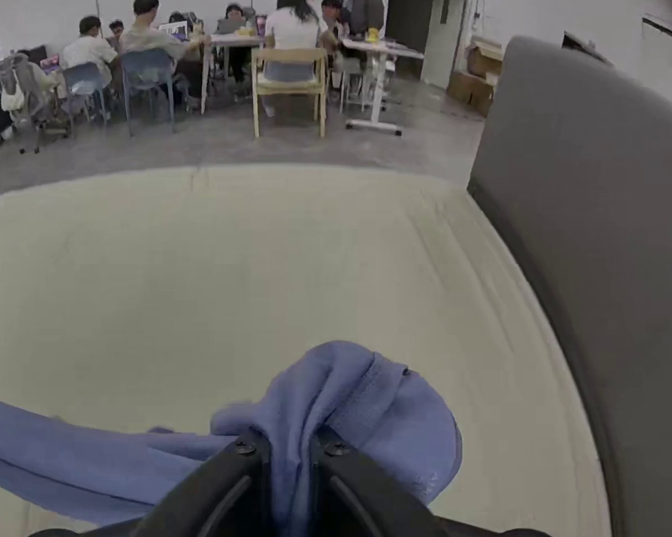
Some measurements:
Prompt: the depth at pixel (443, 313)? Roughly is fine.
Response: 0.5 m.

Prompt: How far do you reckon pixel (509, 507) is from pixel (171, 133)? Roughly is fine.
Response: 3.0 m.

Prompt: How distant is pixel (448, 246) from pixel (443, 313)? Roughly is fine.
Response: 0.2 m.

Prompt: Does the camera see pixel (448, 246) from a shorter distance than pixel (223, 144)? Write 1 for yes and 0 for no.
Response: 1

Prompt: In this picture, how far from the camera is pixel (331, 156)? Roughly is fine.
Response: 2.2 m.

